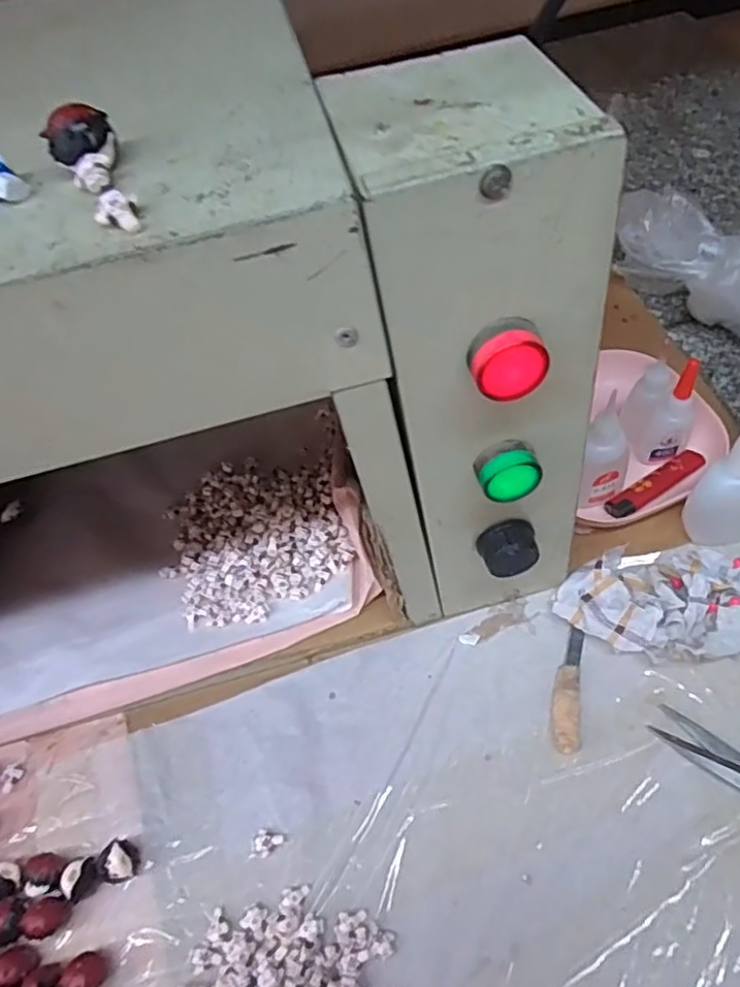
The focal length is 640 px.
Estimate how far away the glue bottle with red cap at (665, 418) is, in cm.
42.5
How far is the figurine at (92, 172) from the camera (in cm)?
19.2
